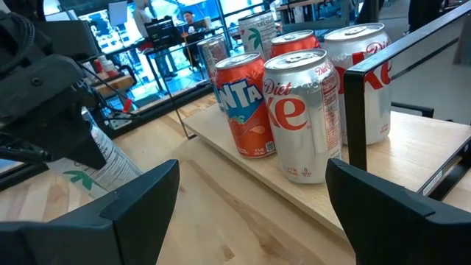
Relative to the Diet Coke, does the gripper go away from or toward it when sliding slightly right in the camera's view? toward
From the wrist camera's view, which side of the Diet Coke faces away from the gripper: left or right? right
